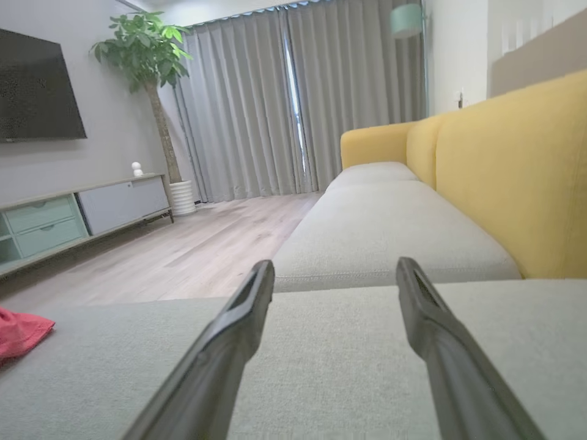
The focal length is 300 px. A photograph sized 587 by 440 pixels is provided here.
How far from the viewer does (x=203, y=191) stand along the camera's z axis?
13.698ft

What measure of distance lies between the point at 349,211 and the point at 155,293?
106.3 centimetres

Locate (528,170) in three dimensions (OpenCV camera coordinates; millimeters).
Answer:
(471, -103, 558)

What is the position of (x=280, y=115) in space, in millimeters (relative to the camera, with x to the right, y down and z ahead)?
(-137, -1229, 3704)

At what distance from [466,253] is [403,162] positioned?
2.209 m

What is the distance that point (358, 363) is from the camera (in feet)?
0.930

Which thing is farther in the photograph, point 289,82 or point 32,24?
point 289,82

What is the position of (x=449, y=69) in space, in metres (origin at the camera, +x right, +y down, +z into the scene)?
(1.188, -1.158, 2.256)

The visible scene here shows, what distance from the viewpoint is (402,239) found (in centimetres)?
67.0

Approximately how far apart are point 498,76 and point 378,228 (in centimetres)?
125.3

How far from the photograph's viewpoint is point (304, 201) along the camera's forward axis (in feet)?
10.564

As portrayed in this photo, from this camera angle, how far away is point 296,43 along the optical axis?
347.5 cm

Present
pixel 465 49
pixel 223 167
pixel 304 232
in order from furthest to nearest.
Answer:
pixel 223 167, pixel 465 49, pixel 304 232

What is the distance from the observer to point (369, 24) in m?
3.240

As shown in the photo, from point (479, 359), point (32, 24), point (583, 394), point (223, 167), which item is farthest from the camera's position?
point (223, 167)

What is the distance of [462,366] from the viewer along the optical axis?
61 mm

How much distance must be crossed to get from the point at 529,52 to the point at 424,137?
0.646 meters

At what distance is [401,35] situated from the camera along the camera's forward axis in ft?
9.217

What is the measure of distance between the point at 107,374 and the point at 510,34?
196.2 cm

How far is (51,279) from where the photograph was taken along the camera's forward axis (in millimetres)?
2012

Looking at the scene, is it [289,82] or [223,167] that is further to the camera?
[223,167]

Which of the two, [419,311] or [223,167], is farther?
[223,167]

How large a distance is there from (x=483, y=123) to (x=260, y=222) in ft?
6.545
